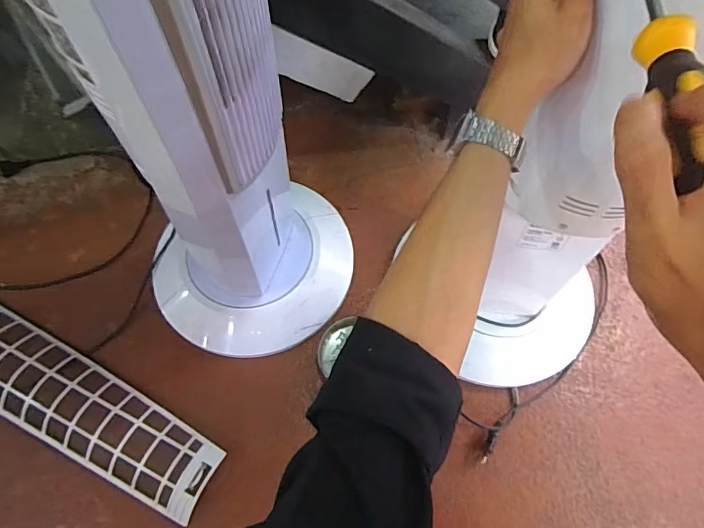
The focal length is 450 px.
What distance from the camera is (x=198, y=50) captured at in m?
0.335

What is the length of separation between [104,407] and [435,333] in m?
0.588

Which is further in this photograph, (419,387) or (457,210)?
(457,210)

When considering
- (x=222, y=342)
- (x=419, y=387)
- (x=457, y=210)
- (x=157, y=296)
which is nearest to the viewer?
(x=419, y=387)

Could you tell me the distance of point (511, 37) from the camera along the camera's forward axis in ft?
1.085

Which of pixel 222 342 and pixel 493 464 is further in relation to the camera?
pixel 222 342

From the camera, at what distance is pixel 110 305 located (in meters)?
0.787

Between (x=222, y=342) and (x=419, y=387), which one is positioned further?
(x=222, y=342)

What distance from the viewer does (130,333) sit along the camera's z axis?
75.5 cm

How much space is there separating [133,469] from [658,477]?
772mm

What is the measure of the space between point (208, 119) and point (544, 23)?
0.872 feet

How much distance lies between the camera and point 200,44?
33.2cm

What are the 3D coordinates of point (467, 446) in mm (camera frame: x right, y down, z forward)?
(175, 277, 674)

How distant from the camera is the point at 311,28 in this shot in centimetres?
84.7

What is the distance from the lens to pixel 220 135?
0.409 meters

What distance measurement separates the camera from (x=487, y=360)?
716 mm

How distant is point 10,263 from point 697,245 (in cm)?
98.6

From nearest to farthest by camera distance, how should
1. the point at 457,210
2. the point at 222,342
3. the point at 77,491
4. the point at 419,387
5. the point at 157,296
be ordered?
1. the point at 419,387
2. the point at 457,210
3. the point at 77,491
4. the point at 157,296
5. the point at 222,342

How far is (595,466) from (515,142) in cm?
57.4

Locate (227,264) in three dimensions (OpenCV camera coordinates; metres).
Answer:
(-0.179, 0.001, 0.653)

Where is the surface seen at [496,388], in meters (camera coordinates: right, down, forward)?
(0.232, 0.201, 0.718)

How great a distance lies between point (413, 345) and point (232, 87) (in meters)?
0.260

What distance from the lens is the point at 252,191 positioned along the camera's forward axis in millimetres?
531
